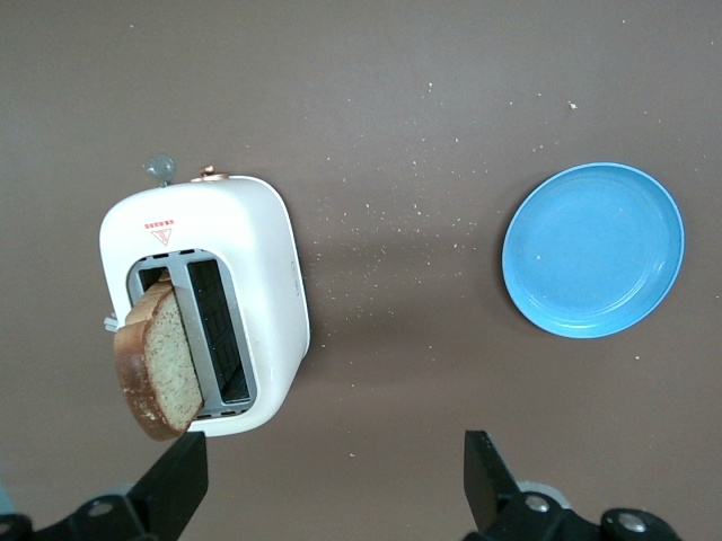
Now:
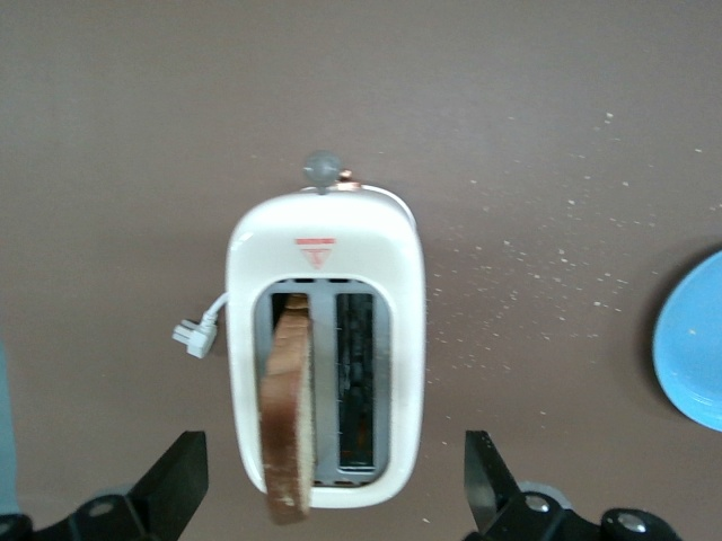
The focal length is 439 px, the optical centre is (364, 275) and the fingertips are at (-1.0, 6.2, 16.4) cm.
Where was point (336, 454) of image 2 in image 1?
[218, 391]
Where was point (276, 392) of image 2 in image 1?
[126, 336]
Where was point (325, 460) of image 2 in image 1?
[210, 397]
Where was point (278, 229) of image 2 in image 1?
[130, 218]
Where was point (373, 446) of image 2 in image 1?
[246, 381]
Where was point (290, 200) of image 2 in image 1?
[140, 194]
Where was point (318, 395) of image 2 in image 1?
[193, 345]
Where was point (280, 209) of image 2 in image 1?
[131, 202]
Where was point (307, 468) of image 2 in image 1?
[172, 394]
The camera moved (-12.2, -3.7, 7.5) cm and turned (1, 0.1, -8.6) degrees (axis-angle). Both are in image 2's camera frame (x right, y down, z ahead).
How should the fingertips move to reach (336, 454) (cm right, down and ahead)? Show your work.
Same point in image 1: (218, 391)
Lens distortion: small
Corrected for the turn = (218, 391) rotated by (-1, -0.1, 8.6) degrees = (200, 376)
Parallax in x = 200 - 336 = -136 px
Pixels from centre = 200 - 364 = -164 px
Depth = (focal length * move right - pixels from centre * move ahead) / parallax = (439 * (-12.2) - (-164) * 7.5) / (-136) = (-5355.8 - (-1230)) / (-136) = -4125.8 / (-136) = 30.3 cm
Right of the camera = (x - centre x) * depth / focal length = (336 - 364) * 30.3 / 439 = -1.9 cm
Down from the camera = (y - centre y) * depth / focal length = (454 - 275) * 30.3 / 439 = 12.4 cm
Offset = (right, down, depth) - fingertips = (-1.9, 12.4, 30.3) - (-1.0, 6.2, 16.4) = (-0.9, 6.2, 13.9) cm
Between the fingers? no
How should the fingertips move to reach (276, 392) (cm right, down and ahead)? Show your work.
Same point in image 1: (126, 336)
Lens distortion: small
Corrected for the turn = (126, 336) rotated by (-1, -0.1, 8.6) degrees = (118, 307)
Parallax in x = 118 - 276 = -158 px
Pixels from centre = 118 - 364 = -246 px
Depth = (focal length * move right - pixels from centre * move ahead) / parallax = (439 * (-12.2) - (-246) * 7.5) / (-158) = (-5355.8 - (-1845)) / (-158) = -3510.8 / (-158) = 22.2 cm
Right of the camera = (x - centre x) * depth / focal length = (276 - 364) * 22.2 / 439 = -4.5 cm
Down from the camera = (y - centre y) * depth / focal length = (392 - 275) * 22.2 / 439 = 5.9 cm
Offset = (right, down, depth) - fingertips = (-4.5, 5.9, 22.2) - (-1.0, 6.2, 16.4) = (-3.5, -0.3, 5.8) cm
Between the fingers? no
